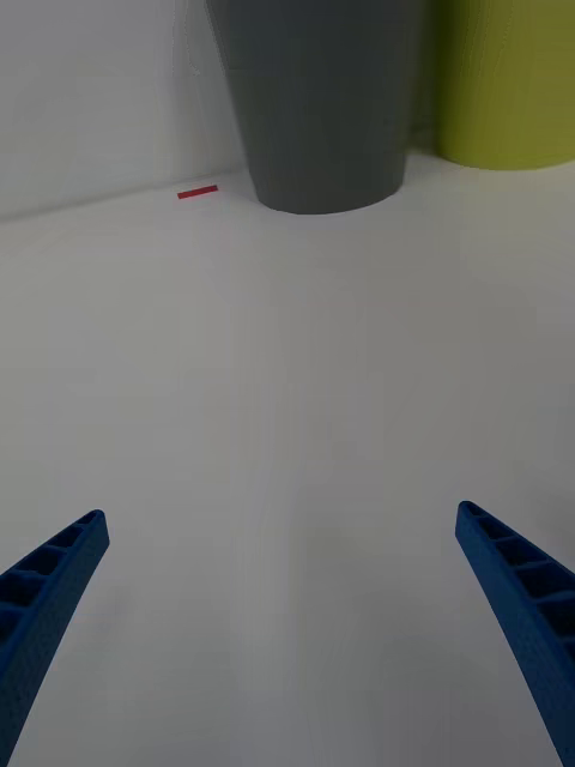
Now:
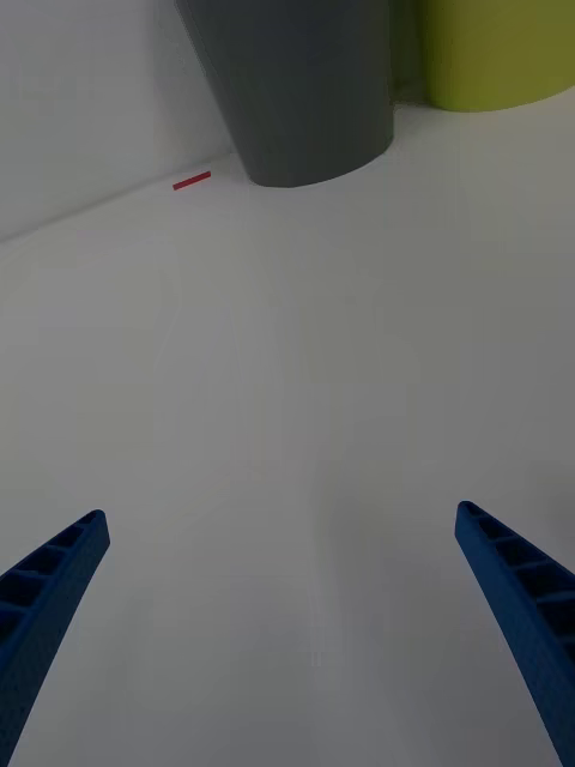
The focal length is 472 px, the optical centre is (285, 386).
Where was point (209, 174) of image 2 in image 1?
[215, 188]
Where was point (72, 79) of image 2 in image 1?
[90, 72]
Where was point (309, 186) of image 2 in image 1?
[318, 215]
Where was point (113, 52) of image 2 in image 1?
[137, 52]
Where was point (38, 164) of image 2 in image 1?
[41, 151]
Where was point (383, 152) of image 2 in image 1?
[394, 194]
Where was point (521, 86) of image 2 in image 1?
[531, 153]
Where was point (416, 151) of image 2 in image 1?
[426, 198]
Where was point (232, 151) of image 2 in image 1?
[242, 169]
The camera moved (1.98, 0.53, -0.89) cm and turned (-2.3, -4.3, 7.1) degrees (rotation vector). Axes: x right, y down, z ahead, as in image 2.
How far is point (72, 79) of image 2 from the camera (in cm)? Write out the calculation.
In image 1: (90, 72)
Lens distortion: small
With the camera's turn undone = (90, 72) rotated by (2.3, 4.3, -7.1) degrees = (88, 79)
Disparity in x = 88 − 72 = 16 px
Pixels from centre = 88 − 285 = -197 px
Depth = (focal length × move right − pixels from centre × move ahead) ÷ disparity = (472 × 1.98 − (-197) × (-0.89)) ÷ 16 = (934.56 − 175.33) ÷ 16 = 759.23 ÷ 16 = 47.5 cm
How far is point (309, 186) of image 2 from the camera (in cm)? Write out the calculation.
In image 1: (318, 215)
Lens distortion: small
With the camera's turn undone = (318, 215) rotated by (2.3, 4.3, -7.1) degrees = (331, 187)
Disparity in x = 331 − 309 = 22 px
Pixels from centre = 331 − 285 = 46 px
Depth = (focal length × move right − pixels from centre × move ahead) ÷ disparity = (472 × 1.98 − 46 × (-0.89)) ÷ 22 = (934.56 − (-40.94)) ÷ 22 = 975.5 ÷ 22 = 44.3 cm
